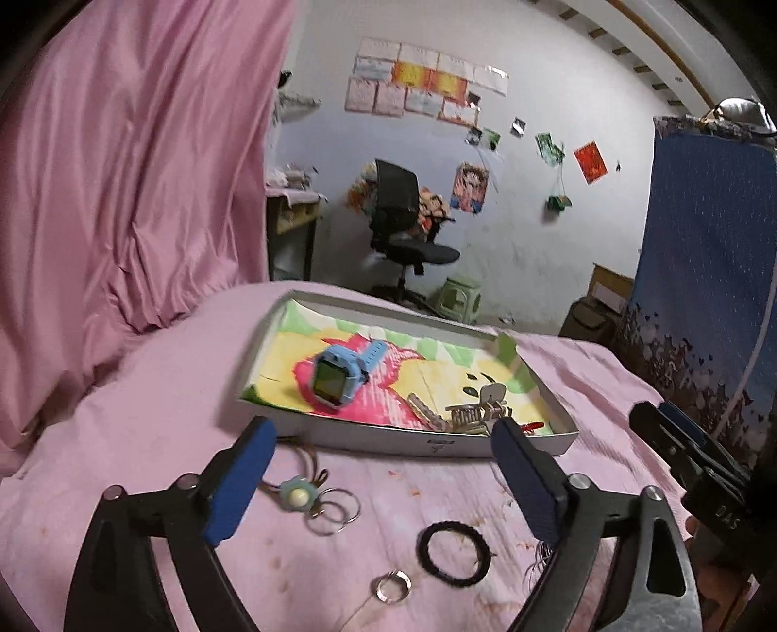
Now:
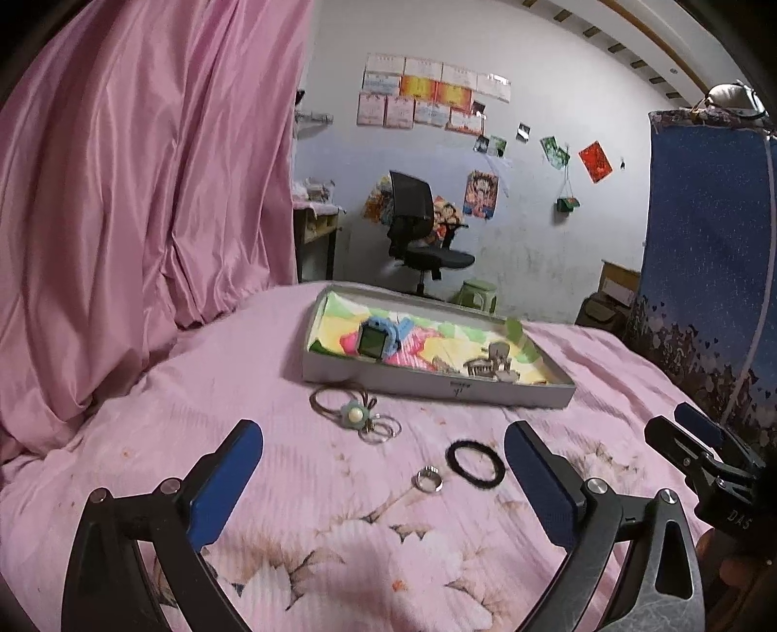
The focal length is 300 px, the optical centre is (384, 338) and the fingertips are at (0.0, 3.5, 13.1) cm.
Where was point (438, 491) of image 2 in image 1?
[404, 602]
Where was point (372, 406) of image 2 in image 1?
[322, 481]
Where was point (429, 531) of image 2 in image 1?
out of view
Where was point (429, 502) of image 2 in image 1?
[391, 620]
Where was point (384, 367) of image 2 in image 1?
[341, 424]
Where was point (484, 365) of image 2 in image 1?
[472, 408]
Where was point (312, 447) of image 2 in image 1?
[241, 546]
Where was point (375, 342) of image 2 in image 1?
[333, 377]
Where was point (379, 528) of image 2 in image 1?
out of view
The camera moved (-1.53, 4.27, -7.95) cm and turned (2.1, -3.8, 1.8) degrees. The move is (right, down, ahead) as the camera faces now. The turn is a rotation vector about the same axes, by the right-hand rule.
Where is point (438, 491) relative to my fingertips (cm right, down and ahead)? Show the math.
Match in image 1: (404, 602)
Lens distortion: too large to triangulate
Estimated depth: about 19.2 cm
Right of the camera: about 3.9 cm
Down from the camera: about 10.9 cm
From the fingertips = (right, down, depth) - fingertips = (3.9, 10.9, 19.2) - (0.0, 3.5, 13.1) = (3.9, 7.4, 6.1) cm
If I closed now, would that point be between the fingertips? no
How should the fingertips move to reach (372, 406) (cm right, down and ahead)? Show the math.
Match in image 1: (322, 481)
Lens distortion: too large to triangulate
Estimated depth: about 26.0 cm
Right of the camera = (x - centre x) * depth / focal length = (372 - 384) * 26.0 / 300 = -1.0 cm
Down from the camera = (y - centre y) * depth / focal length = (406 - 338) * 26.0 / 300 = 5.9 cm
From the fingertips = (right, down, depth) - fingertips = (-1.0, 5.9, 26.0) - (0.0, 3.5, 13.1) = (-1.0, 2.4, 12.9) cm
If I closed now, would that point be between the fingertips? no
